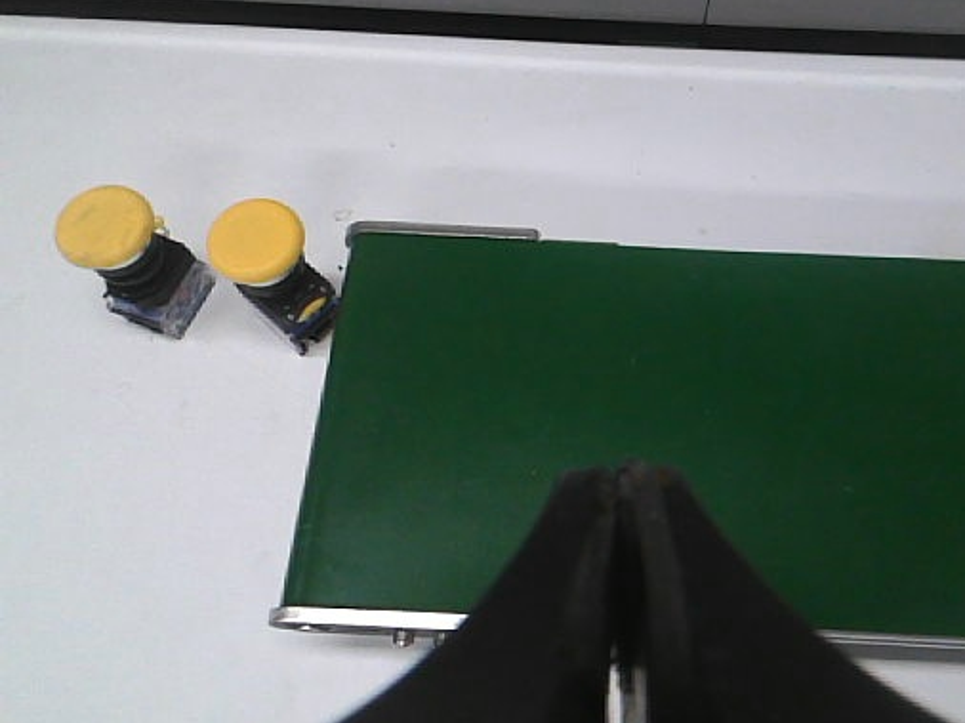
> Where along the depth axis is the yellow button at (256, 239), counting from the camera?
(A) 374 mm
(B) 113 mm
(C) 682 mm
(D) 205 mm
(A) 374 mm
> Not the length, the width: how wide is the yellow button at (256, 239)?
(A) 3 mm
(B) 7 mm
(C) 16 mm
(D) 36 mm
(D) 36 mm
